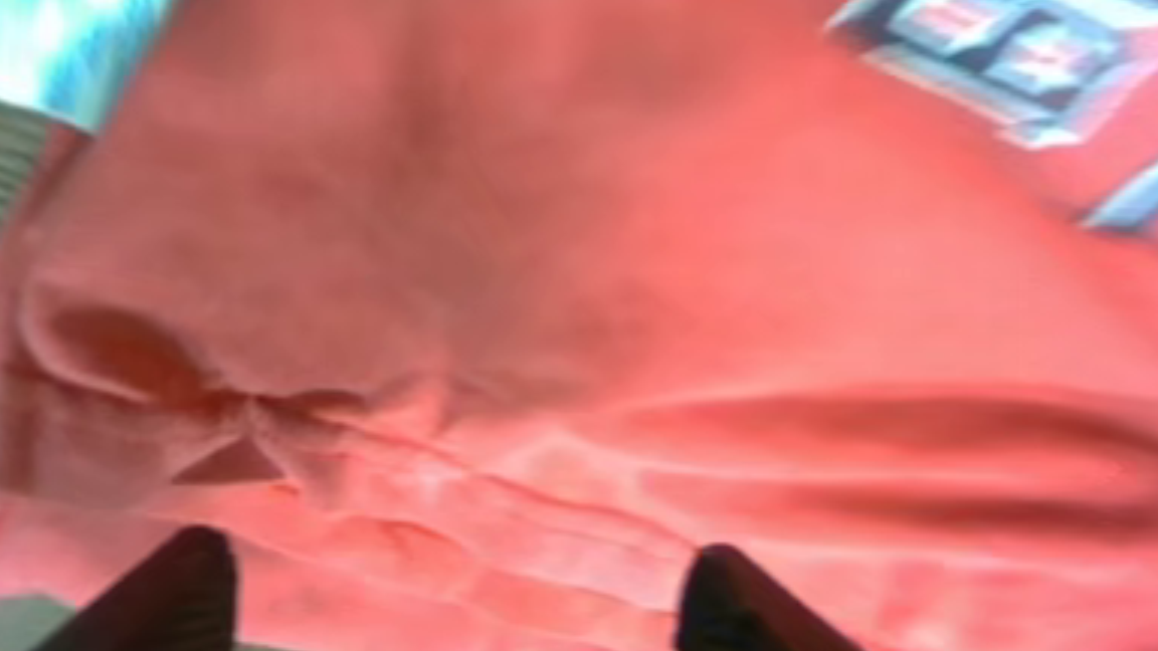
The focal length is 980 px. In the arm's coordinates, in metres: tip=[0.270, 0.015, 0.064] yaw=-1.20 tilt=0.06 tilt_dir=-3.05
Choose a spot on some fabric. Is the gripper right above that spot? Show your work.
Fabric: pixel (559, 266)
Going straight down, the gripper lands at: (469, 214)
Offset right in the image ~ 0.016 m
Offset up in the image ~ -0.009 m
Image right, in the arm's axes = (cos(yaw), sin(yaw)) = (cos(-1.20), sin(-1.20)) = (0.362, -0.932)
Image up, in the arm's axes = (-sin(yaw), cos(yaw)) = (0.932, 0.362)
Move = offset right * image right + offset up * image up = 0.016 * (0.362, -0.932) + (-0.009) * (0.932, 0.362) = (-0.003, -0.018) m
New position = tip + move = (0.270, 0.015) + (-0.003, -0.018) = (0.267, -0.003) m
Distance to move = sqrt((-0.003)**2 + (-0.018)**2) = 0.018 m
Lined up (within 0.02 m)? 0.018 < 0.02, so yes
